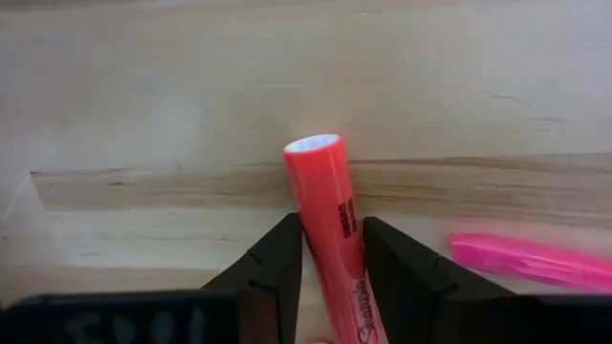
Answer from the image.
Query: Suppose the gripper picks items starting from the bottom of the frame and working up. Which of the red marker at pixel (325, 204) or the pink marker at pixel (535, 260) does it pick second?
Result: The red marker.
Query: Starting at the middle of the photo, does the path to the pink marker at pixel (535, 260) head towards or away from the right border?
Result: Towards.
Query: If the camera rolled a full turn around its lens axis, which side of the image would the pink marker at pixel (535, 260) be on, left or right?
Result: Right.
